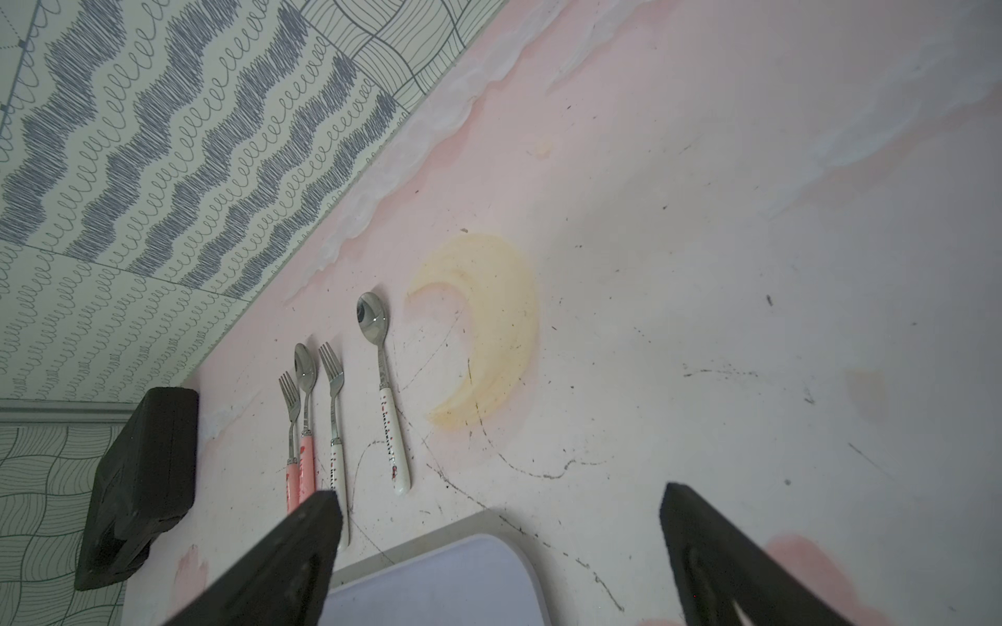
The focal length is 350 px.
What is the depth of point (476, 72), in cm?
36.4
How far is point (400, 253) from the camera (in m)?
0.36
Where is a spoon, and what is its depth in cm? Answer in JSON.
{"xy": [373, 320], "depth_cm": 33.8}
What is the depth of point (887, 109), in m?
0.17
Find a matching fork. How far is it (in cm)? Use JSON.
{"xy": [332, 366], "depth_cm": 37.9}
